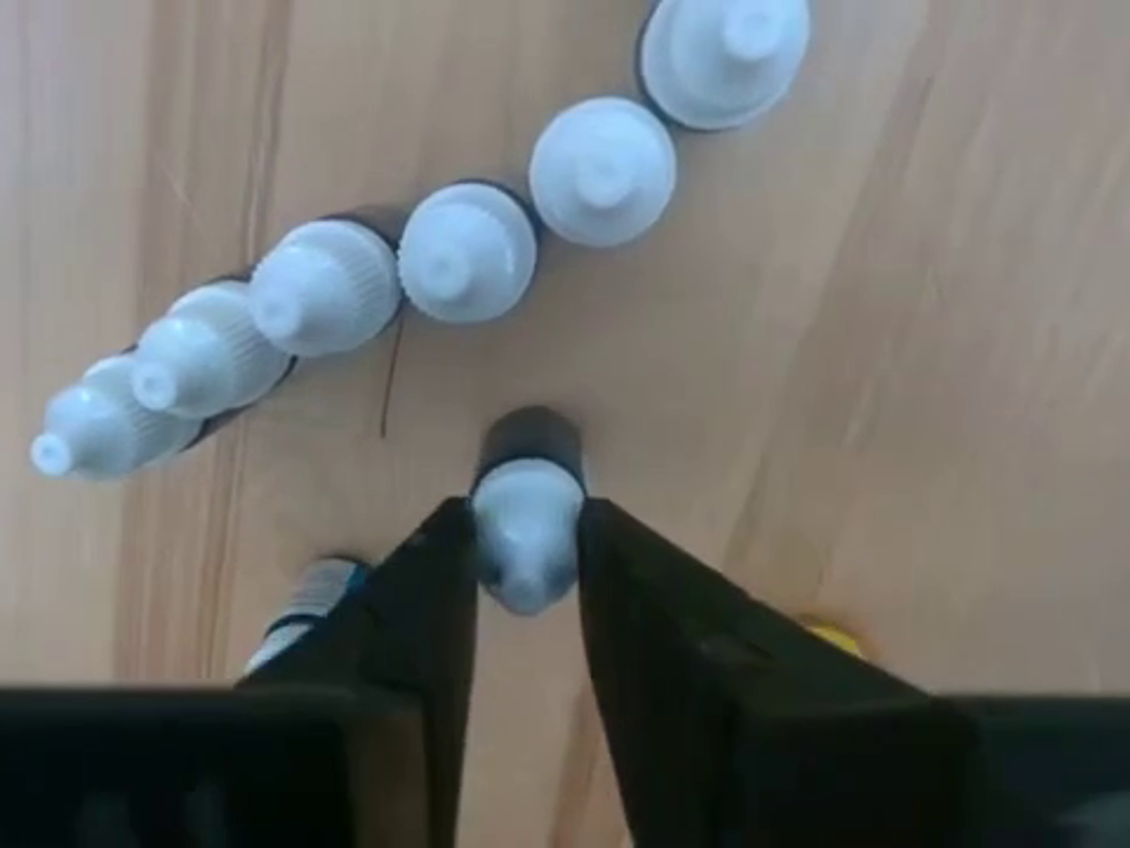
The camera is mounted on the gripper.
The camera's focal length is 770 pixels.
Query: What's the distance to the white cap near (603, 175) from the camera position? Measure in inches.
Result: 3.3 in or so.
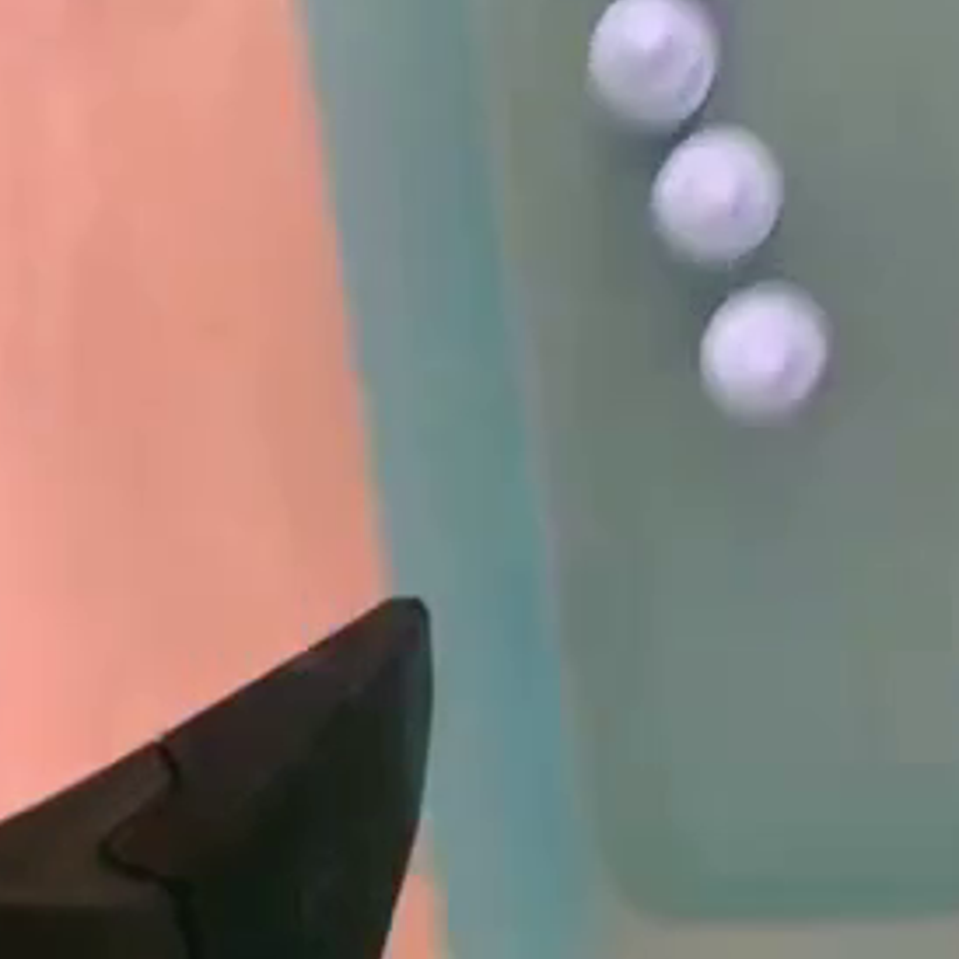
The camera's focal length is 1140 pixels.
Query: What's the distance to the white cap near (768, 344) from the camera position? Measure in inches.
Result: 6.2 in or so.
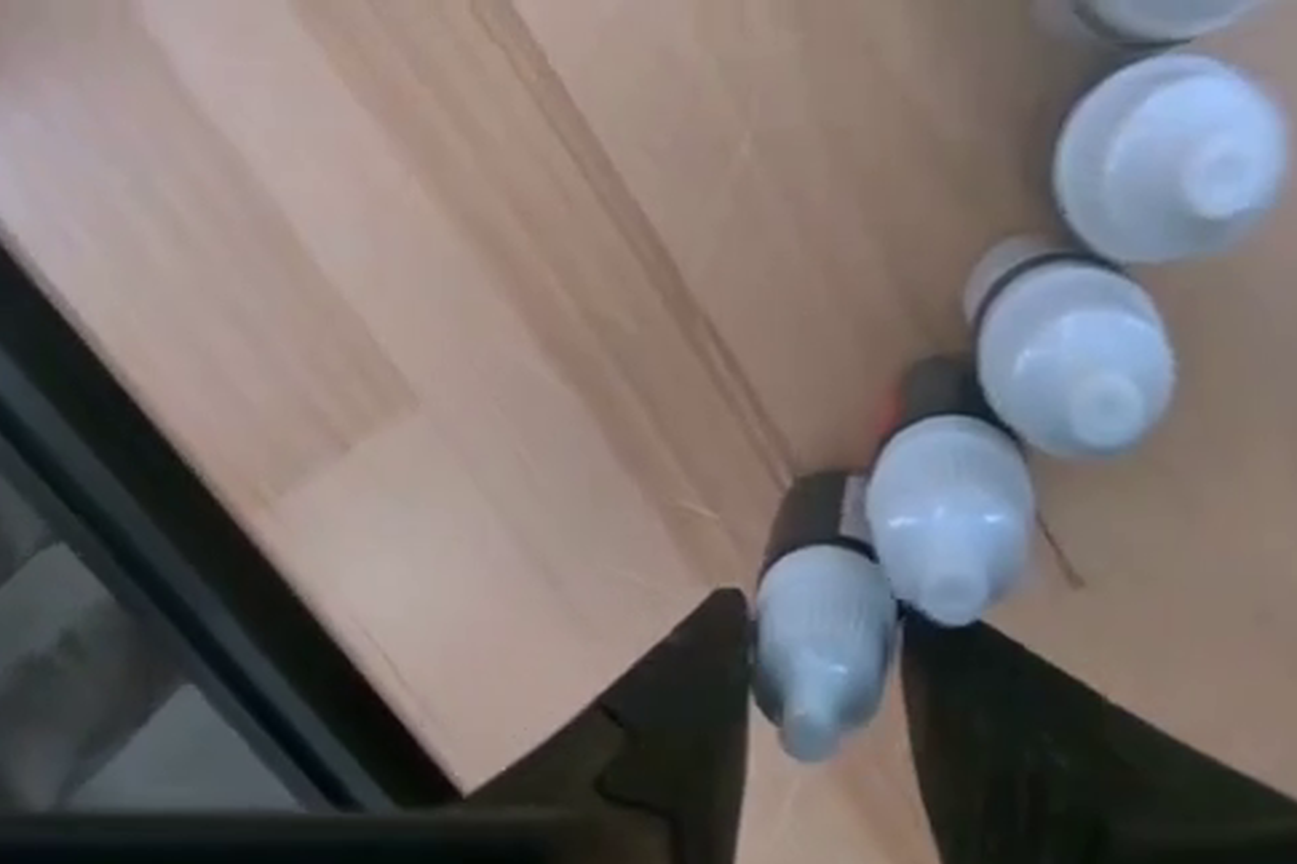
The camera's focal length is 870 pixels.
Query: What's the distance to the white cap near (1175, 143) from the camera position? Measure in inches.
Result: 2.7 in or so.
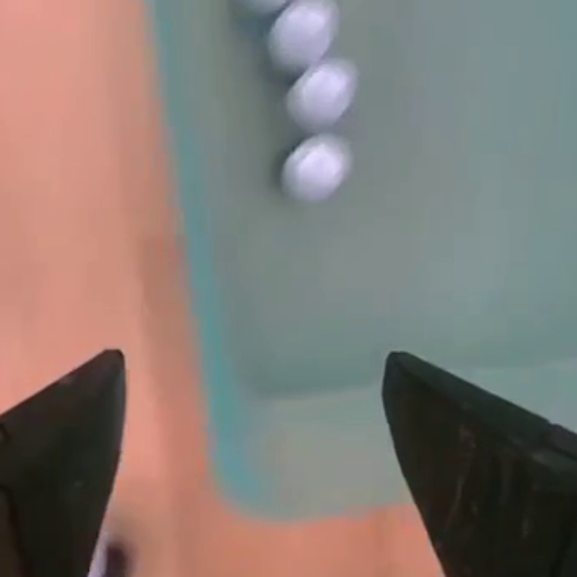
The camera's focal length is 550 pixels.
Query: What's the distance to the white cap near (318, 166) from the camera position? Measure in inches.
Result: 6.7 in or so.
